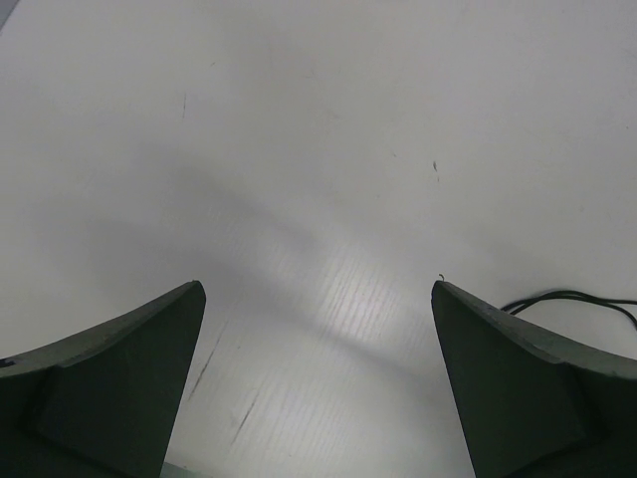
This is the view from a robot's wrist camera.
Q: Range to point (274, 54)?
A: about 273 mm
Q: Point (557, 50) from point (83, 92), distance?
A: about 360 mm
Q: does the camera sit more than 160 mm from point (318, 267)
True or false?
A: true
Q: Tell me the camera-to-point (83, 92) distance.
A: about 252 mm
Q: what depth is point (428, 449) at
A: about 295 mm
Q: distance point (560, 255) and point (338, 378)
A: about 205 mm
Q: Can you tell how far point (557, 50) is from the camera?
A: about 316 mm
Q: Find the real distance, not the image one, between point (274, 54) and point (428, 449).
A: about 312 mm
